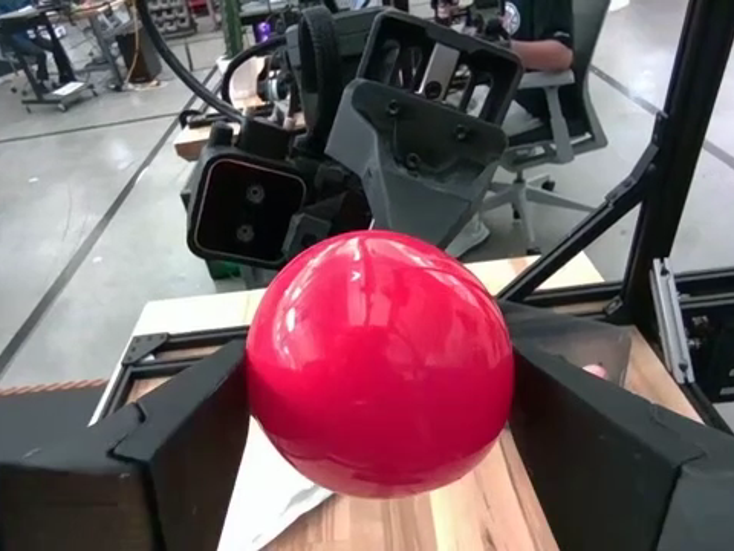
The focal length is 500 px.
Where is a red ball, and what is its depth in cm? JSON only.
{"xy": [379, 360], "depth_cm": 8.9}
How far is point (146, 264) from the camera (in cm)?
283.9
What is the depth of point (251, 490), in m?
0.555
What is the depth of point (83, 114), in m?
5.585
